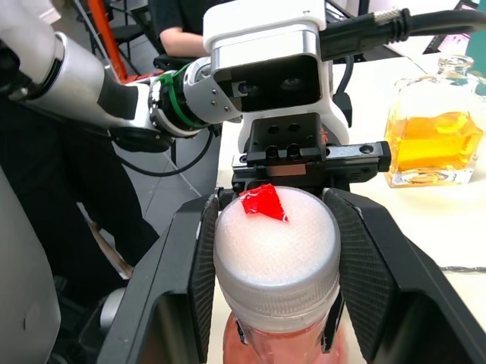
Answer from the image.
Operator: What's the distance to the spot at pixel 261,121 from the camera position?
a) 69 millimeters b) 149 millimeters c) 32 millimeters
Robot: b)
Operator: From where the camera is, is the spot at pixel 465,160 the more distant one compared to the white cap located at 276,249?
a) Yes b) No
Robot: a)
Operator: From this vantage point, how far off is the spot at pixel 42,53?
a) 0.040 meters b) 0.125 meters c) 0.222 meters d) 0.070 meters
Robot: c)
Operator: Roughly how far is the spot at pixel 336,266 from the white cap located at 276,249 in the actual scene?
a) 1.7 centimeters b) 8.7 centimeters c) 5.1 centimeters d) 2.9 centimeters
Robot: a)
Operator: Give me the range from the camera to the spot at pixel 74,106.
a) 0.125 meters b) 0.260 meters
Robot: b)
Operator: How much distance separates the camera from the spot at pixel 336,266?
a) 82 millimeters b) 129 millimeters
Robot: a)
